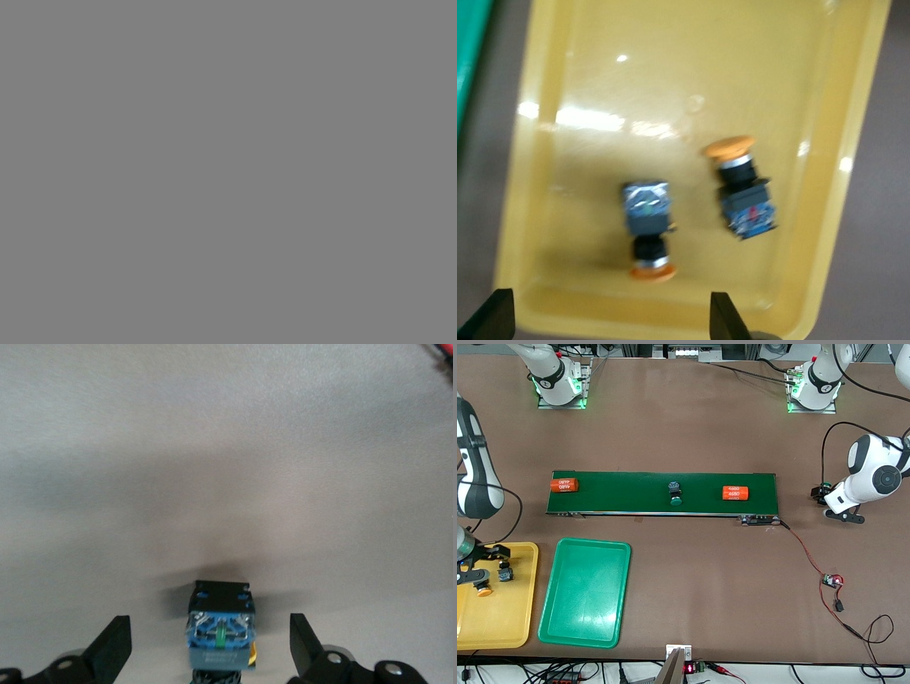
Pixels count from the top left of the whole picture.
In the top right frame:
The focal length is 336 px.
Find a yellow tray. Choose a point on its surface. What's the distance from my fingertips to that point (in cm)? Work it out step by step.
Where the fingertips would meet: at (614, 299), depth ≈ 16.4 cm
Yellow tray: at (617, 72), depth ≈ 27.0 cm
Ahead = object depth − fingertip depth = 27.0 − 16.4 = 10.6 cm
Right of the fingertips ≈ -0.5 cm
Down from the fingertips ≈ -14.4 cm
Distance = √(ahead² + right² + down²) = √(10.6² + (-0.5)² + (-14.4)²) = 17.9 cm
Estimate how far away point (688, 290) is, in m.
0.297
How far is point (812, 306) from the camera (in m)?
0.284
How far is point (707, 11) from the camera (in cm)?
27.3
